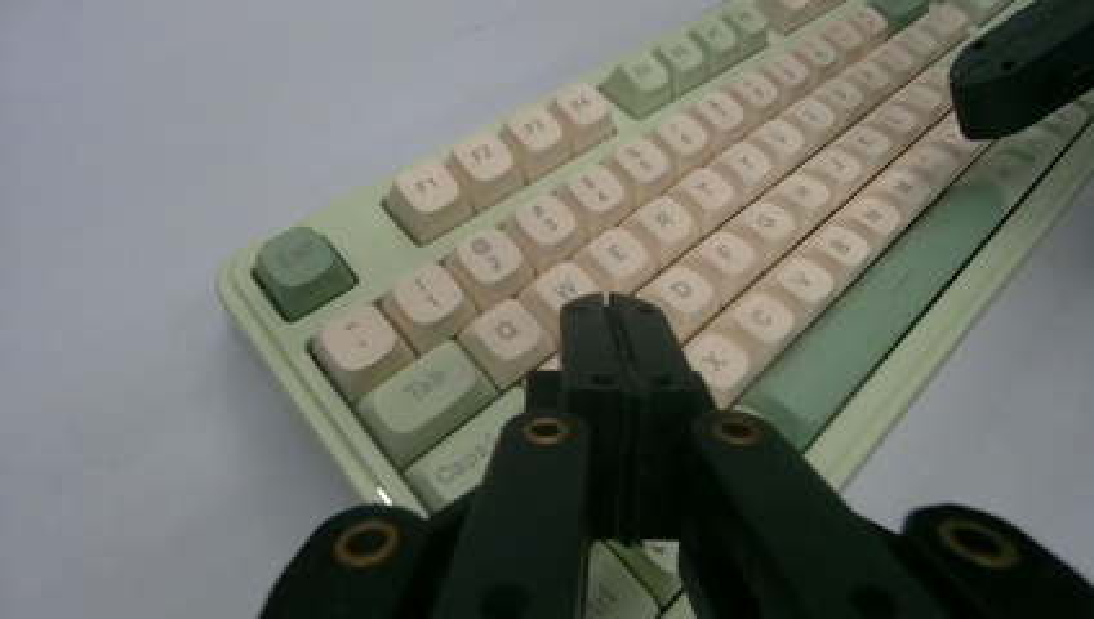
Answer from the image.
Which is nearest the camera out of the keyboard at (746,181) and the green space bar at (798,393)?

the green space bar

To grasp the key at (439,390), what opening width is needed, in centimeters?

1.7 centimeters

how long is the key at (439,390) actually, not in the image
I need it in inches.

1.0 inches

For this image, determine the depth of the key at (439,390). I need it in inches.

4.9 inches

